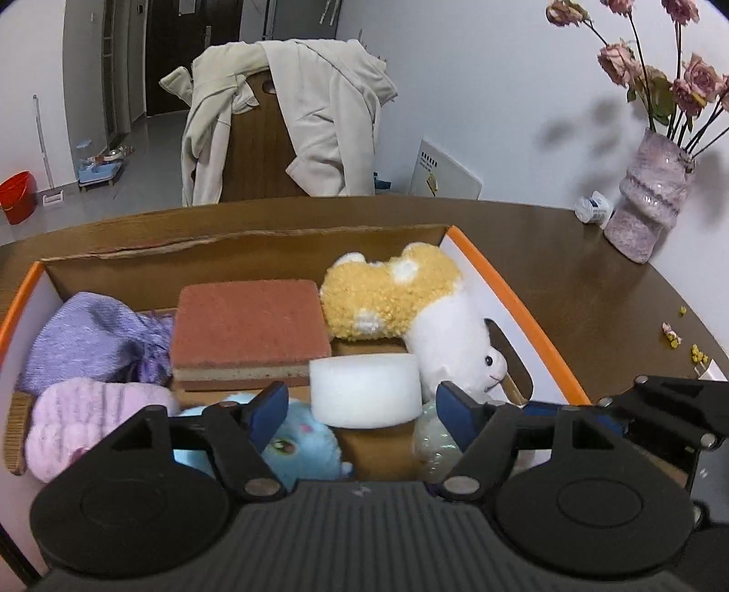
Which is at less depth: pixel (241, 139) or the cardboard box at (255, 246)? The cardboard box at (255, 246).
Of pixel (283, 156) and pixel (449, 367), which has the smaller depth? Pixel (449, 367).
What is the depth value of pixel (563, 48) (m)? Roughly 0.56 metres.
